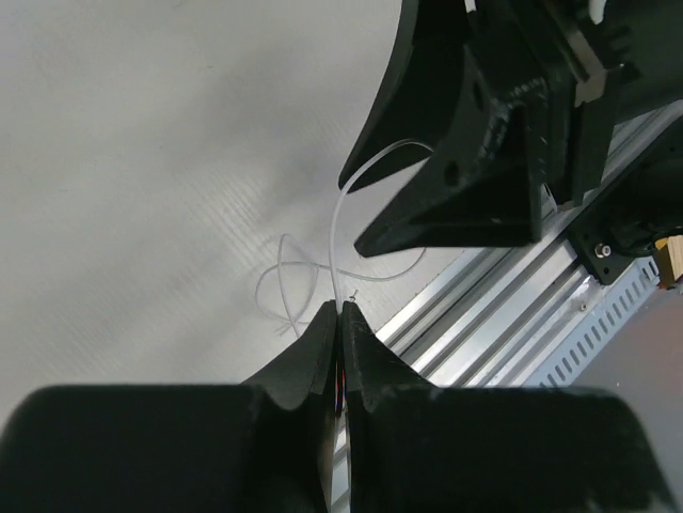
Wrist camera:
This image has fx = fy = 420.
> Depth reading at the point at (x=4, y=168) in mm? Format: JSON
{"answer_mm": 246}
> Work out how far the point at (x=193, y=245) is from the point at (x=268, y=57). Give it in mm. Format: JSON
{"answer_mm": 142}
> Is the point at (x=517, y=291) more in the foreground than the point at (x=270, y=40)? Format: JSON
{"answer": false}
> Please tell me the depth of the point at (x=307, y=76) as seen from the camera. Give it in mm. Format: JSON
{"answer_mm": 302}
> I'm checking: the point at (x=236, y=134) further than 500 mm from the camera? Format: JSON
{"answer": false}
